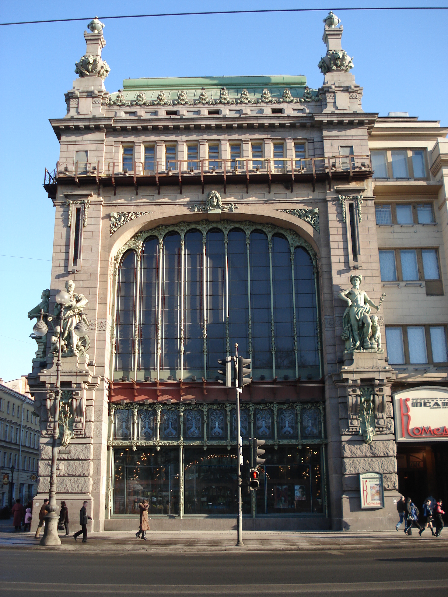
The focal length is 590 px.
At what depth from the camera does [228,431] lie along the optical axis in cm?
3144

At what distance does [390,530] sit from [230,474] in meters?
8.37

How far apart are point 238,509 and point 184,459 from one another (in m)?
7.85

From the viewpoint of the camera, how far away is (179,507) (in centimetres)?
3047

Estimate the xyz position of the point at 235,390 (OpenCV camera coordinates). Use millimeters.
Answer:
(540, 4145, 26703)

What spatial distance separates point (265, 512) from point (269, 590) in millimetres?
19061

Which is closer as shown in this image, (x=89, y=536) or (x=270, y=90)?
(x=89, y=536)

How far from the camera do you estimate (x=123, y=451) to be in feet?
103

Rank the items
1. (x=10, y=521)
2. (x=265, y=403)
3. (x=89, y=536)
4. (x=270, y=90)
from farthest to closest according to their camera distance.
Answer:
(x=10, y=521) → (x=270, y=90) → (x=265, y=403) → (x=89, y=536)

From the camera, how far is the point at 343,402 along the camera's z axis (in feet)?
98.5

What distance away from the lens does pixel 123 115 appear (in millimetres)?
35875

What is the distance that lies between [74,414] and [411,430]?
17067mm

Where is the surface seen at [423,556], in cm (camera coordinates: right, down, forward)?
(616, 798, 1833)

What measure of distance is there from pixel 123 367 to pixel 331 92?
798 inches

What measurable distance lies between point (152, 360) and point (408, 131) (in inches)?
823

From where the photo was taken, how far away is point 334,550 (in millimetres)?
21250

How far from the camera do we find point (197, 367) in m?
32.5

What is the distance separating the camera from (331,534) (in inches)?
1064

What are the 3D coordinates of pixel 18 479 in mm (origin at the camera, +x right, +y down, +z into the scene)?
(-24163, 21338, 69812)

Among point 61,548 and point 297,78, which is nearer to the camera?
point 61,548

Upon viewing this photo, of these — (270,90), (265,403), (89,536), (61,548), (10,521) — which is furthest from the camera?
(10,521)

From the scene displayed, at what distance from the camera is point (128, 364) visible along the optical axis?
32781mm

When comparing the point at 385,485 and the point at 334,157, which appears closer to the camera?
the point at 385,485
